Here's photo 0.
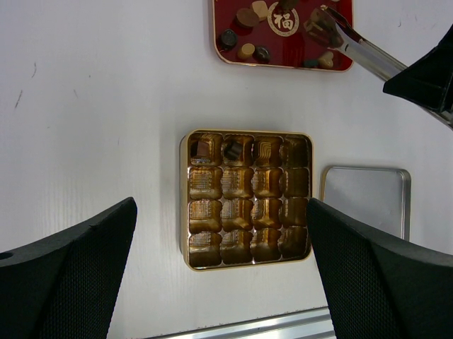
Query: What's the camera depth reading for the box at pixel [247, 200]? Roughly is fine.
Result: 16 in
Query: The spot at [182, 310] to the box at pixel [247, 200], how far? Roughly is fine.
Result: 7 in
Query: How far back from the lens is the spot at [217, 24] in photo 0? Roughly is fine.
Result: 16 in
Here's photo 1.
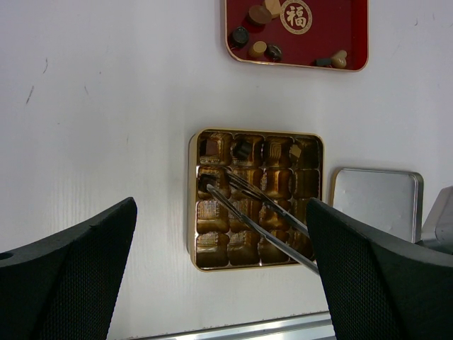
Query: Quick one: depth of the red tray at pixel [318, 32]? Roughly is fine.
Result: 17 in
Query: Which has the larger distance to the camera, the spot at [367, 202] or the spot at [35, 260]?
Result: the spot at [367, 202]
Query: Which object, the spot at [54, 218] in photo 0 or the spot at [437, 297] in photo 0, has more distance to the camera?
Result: the spot at [54, 218] in photo 0
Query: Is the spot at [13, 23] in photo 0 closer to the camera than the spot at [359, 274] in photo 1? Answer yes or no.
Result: no
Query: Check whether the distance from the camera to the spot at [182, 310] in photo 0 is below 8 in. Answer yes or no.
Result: no
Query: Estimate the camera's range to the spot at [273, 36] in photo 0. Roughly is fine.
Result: 17 in
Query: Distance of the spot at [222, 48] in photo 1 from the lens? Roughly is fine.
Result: 16 in
